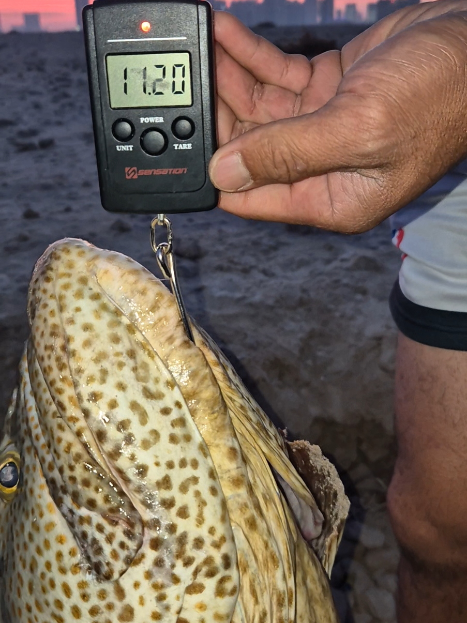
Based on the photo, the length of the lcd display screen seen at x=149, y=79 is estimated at 4.2cm.
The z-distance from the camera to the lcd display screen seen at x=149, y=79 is 48.7cm.
